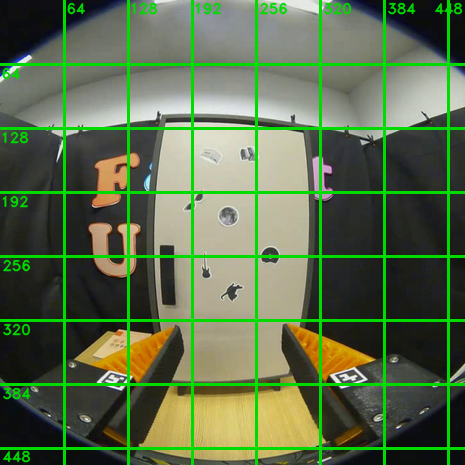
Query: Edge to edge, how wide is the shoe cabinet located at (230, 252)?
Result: 372 millimetres.
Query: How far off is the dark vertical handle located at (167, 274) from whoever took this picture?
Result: 422 millimetres.
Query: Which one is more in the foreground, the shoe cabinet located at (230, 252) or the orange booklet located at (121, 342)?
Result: The shoe cabinet.
